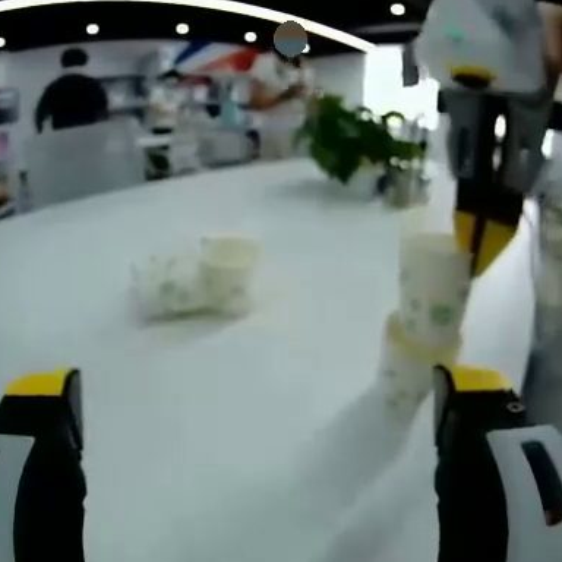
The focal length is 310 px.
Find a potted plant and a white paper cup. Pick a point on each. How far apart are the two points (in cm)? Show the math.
Potted plant: at (350, 142), depth ~ 77.9 cm
White paper cup: at (229, 258), depth ~ 39.3 cm
Difference in the image plane ~ 40.8 cm
Depth difference = 77.9 - 39.3 = 38.6 cm
Total distance = sqrt(difference in the image plane**2 + depth difference**2) = sqrt(40.8**2 + 38.6**2) = 56.2 cm
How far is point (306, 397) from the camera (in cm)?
27.3
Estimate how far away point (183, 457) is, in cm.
21.1
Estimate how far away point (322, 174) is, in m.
1.23
